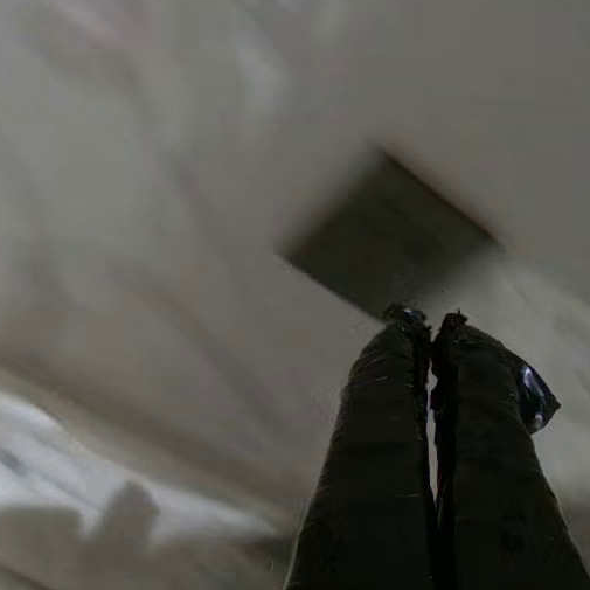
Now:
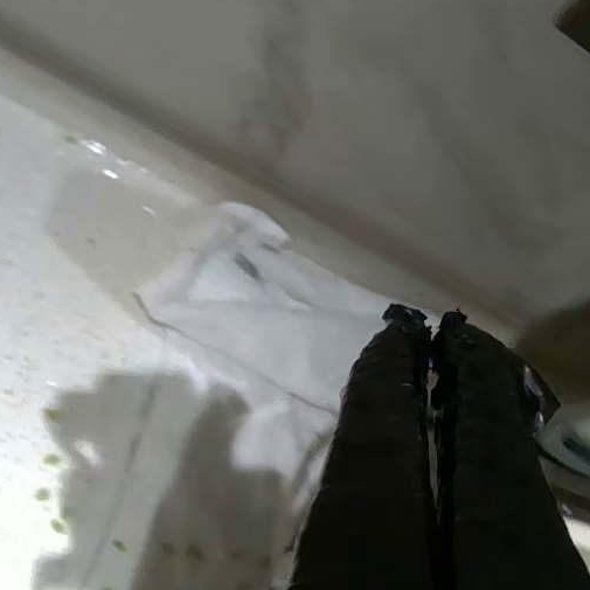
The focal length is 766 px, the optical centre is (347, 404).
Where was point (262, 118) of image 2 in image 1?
[26, 315]
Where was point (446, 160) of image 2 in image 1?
[210, 357]
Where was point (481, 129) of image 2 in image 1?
[238, 331]
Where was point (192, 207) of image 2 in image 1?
out of view
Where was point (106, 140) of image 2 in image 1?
out of view
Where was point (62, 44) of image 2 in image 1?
out of view
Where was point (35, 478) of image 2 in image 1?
out of view
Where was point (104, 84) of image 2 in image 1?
out of view
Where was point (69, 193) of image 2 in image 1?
out of view
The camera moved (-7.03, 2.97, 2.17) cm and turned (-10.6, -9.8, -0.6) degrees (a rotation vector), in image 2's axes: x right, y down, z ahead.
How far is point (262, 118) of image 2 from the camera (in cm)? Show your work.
Same point in image 1: (26, 315)
Lens distortion: small
Corrected for the turn = (26, 315) rotated by (10.6, 9.8, 0.6) degrees = (164, 173)
Parallax in x = 164 - 262 = -98 px
Pixels from centre = 164 - 347 = -183 px
Depth = (focal length × move right - pixels from centre × move ahead) / parallax = (766 × (-7.03) - (-183) × 2.17) / (-98) = (-5384.98 - (-397.11)) / (-98) = -4987.87 / (-98) = 50.9 cm
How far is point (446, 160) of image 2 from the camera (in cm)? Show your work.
Same point in image 1: (210, 357)
Lens distortion: small
Corrected for the turn = (210, 357) rotated by (10.6, 9.8, 0.6) degrees = (342, 212)
Parallax in x = 342 - 446 = -104 px
Pixels from centre = 342 - 347 = -5 px
Depth = (focal length × move right - pixels from centre × move ahead) / parallax = (766 × (-7.03) - (-5) × 2.17) / (-104) = (-5384.98 - (-10.85)) / (-104) = -5374.13 / (-104) = 51.7 cm
